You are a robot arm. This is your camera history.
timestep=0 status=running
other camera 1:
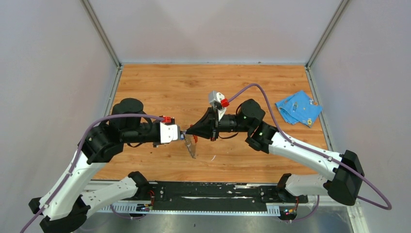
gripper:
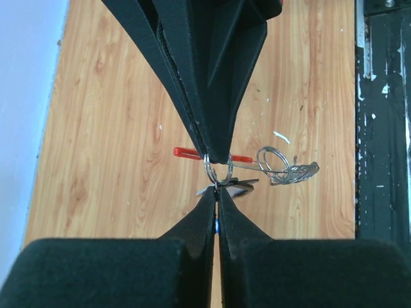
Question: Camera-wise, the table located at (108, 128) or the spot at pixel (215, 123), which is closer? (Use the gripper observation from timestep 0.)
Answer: spot at pixel (215, 123)

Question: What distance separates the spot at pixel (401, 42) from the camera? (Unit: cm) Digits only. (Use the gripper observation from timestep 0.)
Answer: 40.3

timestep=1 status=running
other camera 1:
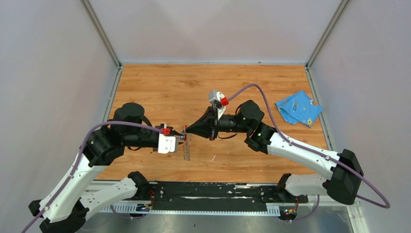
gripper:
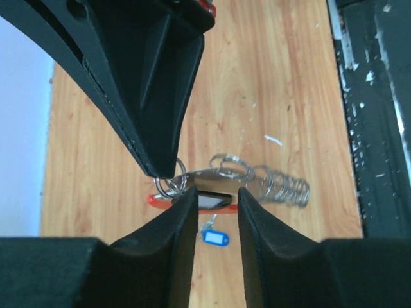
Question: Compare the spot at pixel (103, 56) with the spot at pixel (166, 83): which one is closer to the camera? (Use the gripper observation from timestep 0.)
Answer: spot at pixel (166, 83)

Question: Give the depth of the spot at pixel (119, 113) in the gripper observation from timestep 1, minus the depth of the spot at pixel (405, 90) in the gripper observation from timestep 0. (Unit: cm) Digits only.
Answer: -26.2

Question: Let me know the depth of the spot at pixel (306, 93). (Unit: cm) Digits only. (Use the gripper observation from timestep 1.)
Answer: 43.6

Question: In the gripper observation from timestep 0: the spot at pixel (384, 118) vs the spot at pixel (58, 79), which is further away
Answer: spot at pixel (58, 79)

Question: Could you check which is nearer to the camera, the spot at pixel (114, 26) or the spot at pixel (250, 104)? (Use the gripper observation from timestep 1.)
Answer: spot at pixel (114, 26)

